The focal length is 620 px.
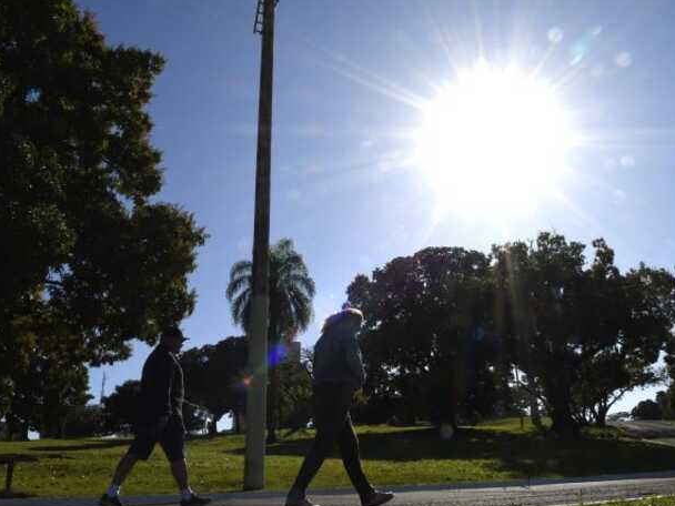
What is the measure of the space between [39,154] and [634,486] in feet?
42.3

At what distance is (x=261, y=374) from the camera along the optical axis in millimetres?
10204

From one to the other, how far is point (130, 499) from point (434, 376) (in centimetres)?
3322

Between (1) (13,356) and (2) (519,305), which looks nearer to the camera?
(1) (13,356)

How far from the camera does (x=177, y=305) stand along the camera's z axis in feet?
53.3

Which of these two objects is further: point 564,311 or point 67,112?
point 564,311

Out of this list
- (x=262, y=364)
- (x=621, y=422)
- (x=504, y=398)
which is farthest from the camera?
(x=621, y=422)

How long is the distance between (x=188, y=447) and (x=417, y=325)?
16.7m

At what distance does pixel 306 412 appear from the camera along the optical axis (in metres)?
56.7

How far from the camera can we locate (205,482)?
11230 millimetres

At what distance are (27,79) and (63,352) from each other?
731cm

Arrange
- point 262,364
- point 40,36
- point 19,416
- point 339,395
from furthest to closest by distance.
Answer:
point 19,416 → point 40,36 → point 262,364 → point 339,395

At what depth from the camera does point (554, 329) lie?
35000 millimetres

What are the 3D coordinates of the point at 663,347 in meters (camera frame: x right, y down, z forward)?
(20.02, 5.84, 36.71)

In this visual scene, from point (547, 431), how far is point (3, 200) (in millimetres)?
37132

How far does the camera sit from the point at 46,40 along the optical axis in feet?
46.8

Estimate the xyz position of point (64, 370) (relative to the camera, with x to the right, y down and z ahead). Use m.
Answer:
(-7.83, 3.38, 18.26)

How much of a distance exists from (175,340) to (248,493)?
341cm

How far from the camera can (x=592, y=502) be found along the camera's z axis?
19.8 ft

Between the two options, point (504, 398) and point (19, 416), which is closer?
point (504, 398)

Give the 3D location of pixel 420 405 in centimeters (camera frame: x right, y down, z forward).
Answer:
(548, 1010, 4038)

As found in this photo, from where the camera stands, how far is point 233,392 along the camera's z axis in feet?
251

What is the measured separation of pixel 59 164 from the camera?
45.6ft
